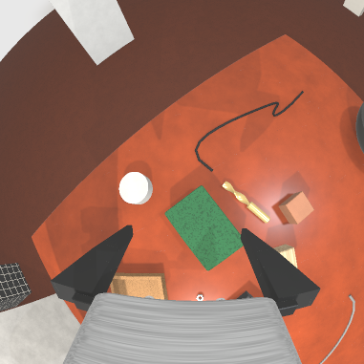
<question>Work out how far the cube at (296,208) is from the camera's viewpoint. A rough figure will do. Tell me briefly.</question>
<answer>Roughly 235 mm from the viewpoint.</answer>
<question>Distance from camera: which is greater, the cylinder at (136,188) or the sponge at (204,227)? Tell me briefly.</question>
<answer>The cylinder, it's more distant.</answer>
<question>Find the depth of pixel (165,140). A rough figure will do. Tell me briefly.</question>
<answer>It's about 322 mm away.</answer>
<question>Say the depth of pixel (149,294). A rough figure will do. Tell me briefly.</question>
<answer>Estimated at 277 mm.</answer>
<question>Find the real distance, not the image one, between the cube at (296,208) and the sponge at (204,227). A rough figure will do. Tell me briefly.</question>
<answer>About 133 mm.</answer>
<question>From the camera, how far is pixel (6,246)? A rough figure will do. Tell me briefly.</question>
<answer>Approximately 1145 mm.</answer>
